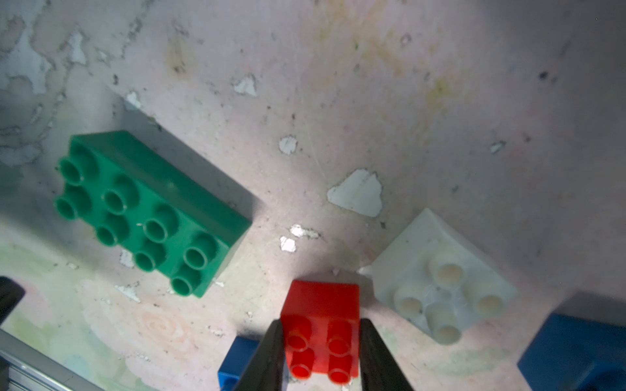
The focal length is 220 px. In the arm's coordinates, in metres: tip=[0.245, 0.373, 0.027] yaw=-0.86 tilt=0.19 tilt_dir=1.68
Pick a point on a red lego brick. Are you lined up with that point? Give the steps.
Red lego brick: pixel (320, 307)
Spot straight below the gripper: (315, 326)
Error right in the picture ≈ 0.001 m
Error up in the picture ≈ 0.011 m
Picture right, in the arm's axes = (cos(yaw), sin(yaw)) = (cos(-0.86), sin(-0.86)) = (0.652, -0.758)
Picture up, in the arm's axes = (-sin(yaw), cos(yaw)) = (0.758, 0.652)
Move = error right · picture right + error up · picture up = 0.001 · (0.652, -0.758) + 0.011 · (0.758, 0.652) = (0.009, 0.006) m
Target = tip + move = (0.245, 0.373) + (0.009, 0.006) = (0.254, 0.379) m
Distance to move = √(0.009² + 0.006²) = 0.011 m
Lined up (within 0.02 m)? 0.011 < 0.02, so yes
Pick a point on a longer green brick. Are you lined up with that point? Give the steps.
Longer green brick: pixel (148, 210)
Spot straight below the gripper: (315, 326)
Error right in the picture ≈ -0.061 m
Error up in the picture ≈ 0.050 m
Picture right, in the arm's axes = (cos(yaw), sin(yaw)) = (cos(-0.86), sin(-0.86)) = (0.652, -0.758)
Picture up, in the arm's axes = (-sin(yaw), cos(yaw)) = (0.758, 0.652)
Move = error right · picture right + error up · picture up = -0.061 · (0.652, -0.758) + 0.050 · (0.758, 0.652) = (-0.002, 0.079) m
Target = tip + move = (0.245, 0.373) + (-0.002, 0.079) = (0.243, 0.452) m
Distance to move = √((-0.002)² + 0.079²) = 0.079 m
Lined up (within 0.02 m)? 0.079 ≥ 0.02, so no
